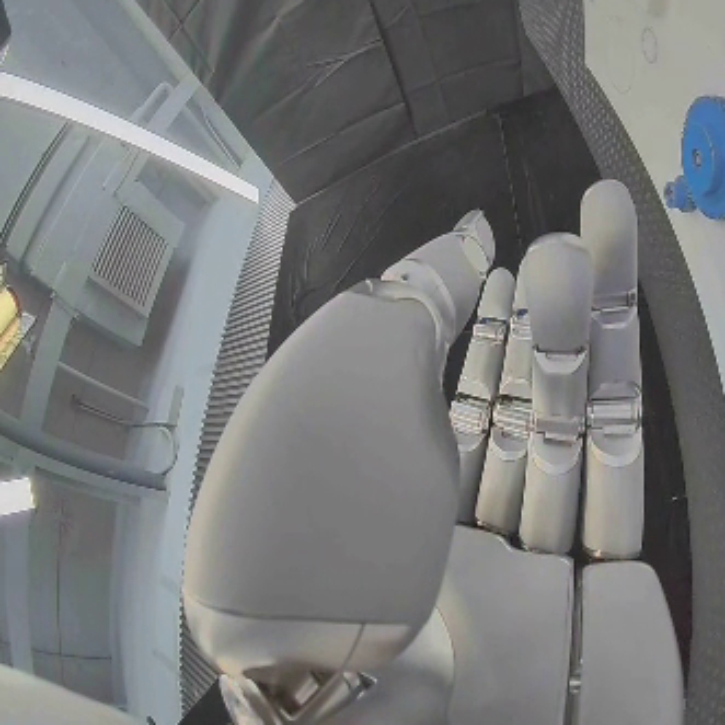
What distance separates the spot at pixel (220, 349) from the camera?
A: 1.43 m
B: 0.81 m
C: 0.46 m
A
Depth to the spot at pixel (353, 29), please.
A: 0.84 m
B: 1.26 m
A
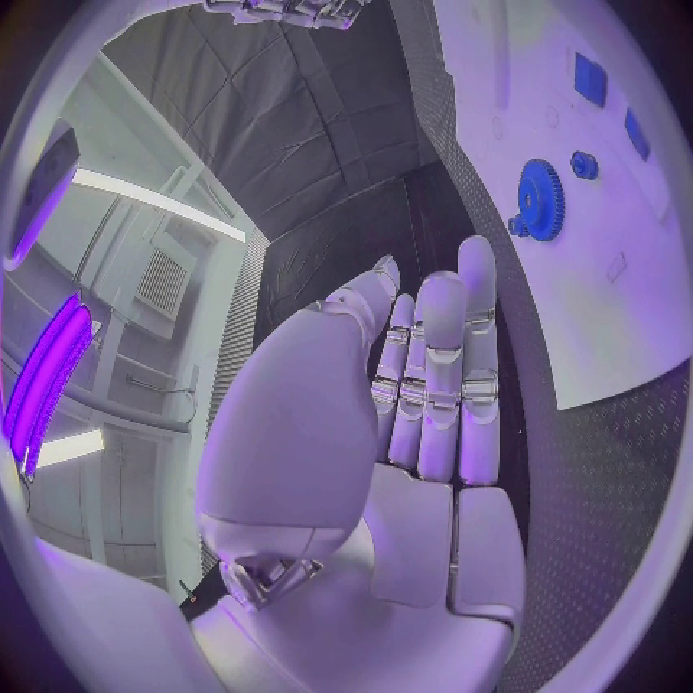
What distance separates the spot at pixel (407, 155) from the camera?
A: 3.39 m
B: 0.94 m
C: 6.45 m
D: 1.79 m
B
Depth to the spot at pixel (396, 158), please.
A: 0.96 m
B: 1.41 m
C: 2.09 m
A
